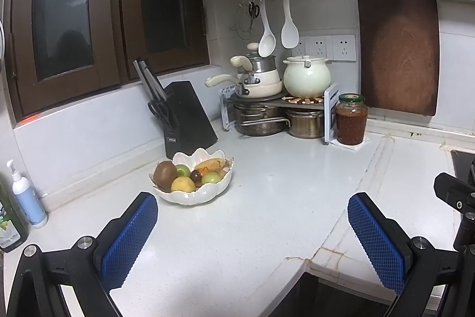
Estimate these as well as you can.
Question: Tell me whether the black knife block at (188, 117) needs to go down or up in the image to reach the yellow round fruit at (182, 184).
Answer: down

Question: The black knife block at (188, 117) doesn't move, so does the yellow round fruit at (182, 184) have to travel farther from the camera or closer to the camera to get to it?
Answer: farther

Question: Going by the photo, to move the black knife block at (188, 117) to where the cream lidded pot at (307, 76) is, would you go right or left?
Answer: right

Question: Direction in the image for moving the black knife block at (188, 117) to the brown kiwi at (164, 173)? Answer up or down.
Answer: down

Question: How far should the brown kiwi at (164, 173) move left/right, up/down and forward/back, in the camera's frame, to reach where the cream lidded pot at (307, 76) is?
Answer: right 35.9 cm / up 25.6 cm / forward 21.0 cm

